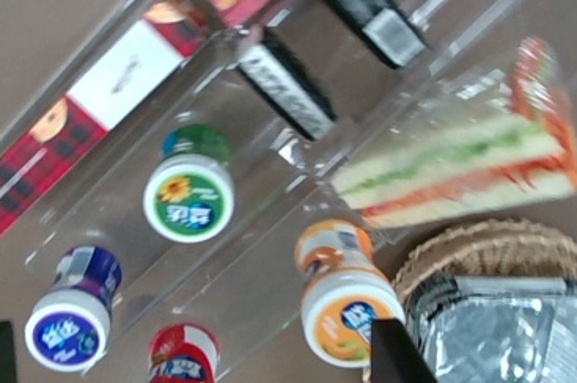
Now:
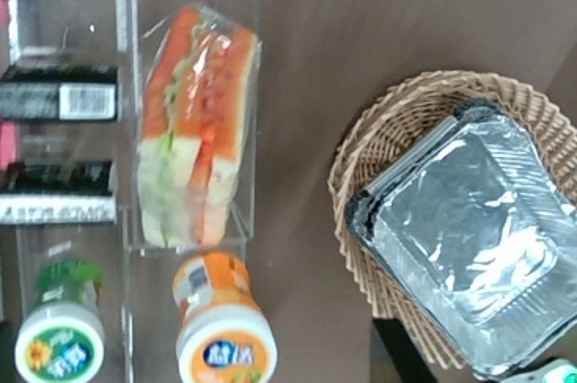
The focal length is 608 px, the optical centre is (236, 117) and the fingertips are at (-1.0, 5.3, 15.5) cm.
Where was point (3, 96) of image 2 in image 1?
out of view
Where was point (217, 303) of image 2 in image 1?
[376, 274]
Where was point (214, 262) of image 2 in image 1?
[363, 239]
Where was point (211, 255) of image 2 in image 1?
[361, 230]
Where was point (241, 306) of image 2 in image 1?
[391, 290]
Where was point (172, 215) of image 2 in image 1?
[399, 179]
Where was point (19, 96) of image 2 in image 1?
out of view
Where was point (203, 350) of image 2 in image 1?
[349, 302]
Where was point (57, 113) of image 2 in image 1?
[364, 25]
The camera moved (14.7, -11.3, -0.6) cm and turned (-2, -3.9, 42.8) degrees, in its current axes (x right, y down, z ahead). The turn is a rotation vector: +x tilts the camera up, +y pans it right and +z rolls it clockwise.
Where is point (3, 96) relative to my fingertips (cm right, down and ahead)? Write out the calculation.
In image 1: out of view, so can't triangulate
Estimated depth ~ 36.0 cm
Right of the camera = (x - centre x) * depth / focal length = (3 - 236) * 36.0 / 608 = -13.8 cm
Down from the camera = (y - centre y) * depth / focal length = (96 - 117) * 36.0 / 608 = -1.2 cm
From the fingertips = (right, down, depth) - fingertips = (-13.8, -1.2, 36.0) - (-1.0, 5.3, 15.5) = (-12.8, -6.5, 20.5) cm
If I closed now, would that point be between the fingertips? no
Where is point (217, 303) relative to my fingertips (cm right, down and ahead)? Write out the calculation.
In image 1: (376, 274)
Lens distortion: small
With the camera's turn undone = (376, 274) rotated by (2, 3.9, -42.8) degrees = (480, 103)
Shift in x = 480 - 217 = 263 px
Pixels from centre = 480 - 236 = 244 px
Depth = (focal length * move right - pixels from centre * move ahead) / shift = (608 * 14.7 - 244 * (-0.6)) / 263 = (8937.6 - (-146.4)) / 263 = 9084 / 263 = 34.5 cm
Right of the camera = (x - centre x) * depth / focal length = (217 - 236) * 34.5 / 608 = -1.1 cm
Down from the camera = (y - centre y) * depth / focal length = (303 - 117) * 34.5 / 608 = 10.6 cm
From the fingertips = (right, down, depth) - fingertips = (-1.1, 10.6, 34.5) - (-1.0, 5.3, 15.5) = (-0.1, 5.3, 19.0) cm
If I closed now, would that point be between the fingertips? no
